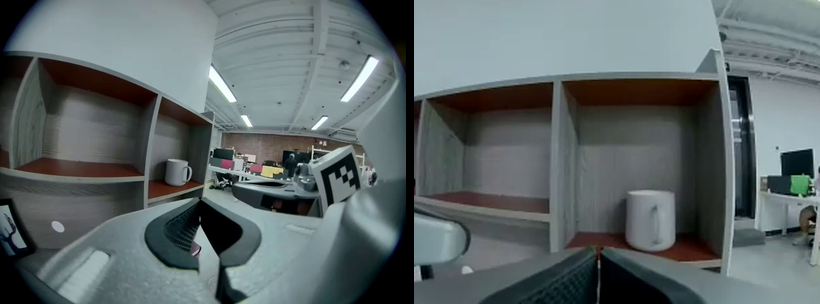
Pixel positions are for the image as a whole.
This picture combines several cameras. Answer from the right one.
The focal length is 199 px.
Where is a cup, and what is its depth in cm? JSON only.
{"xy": [650, 221], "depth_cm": 29.4}
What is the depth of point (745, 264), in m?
1.858
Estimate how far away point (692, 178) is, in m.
0.387
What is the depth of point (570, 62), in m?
0.433
